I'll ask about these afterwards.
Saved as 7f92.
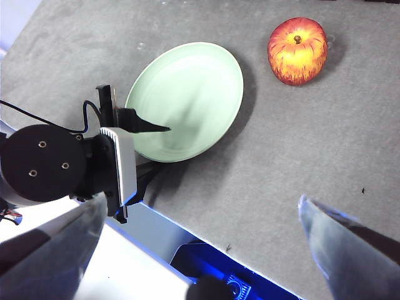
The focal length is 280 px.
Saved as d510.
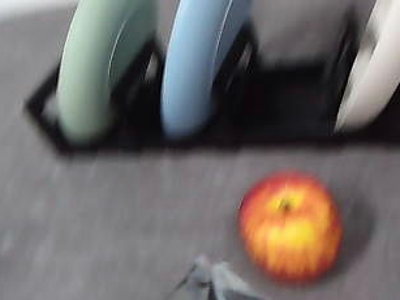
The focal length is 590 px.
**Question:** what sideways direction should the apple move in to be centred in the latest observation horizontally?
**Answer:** left

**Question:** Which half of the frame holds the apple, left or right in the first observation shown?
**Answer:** right

